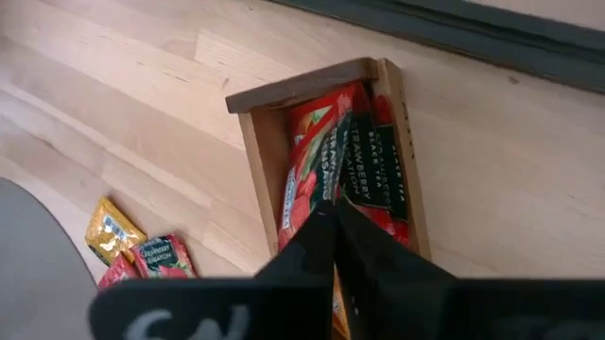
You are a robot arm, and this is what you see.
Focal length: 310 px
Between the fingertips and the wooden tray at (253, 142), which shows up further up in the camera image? the wooden tray at (253, 142)
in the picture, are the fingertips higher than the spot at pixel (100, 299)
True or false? true
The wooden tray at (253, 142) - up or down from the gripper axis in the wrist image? up
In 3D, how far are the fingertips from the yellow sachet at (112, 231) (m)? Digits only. 0.277
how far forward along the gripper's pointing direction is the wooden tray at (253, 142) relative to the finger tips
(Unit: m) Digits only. 0.059
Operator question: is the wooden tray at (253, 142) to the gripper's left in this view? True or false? true
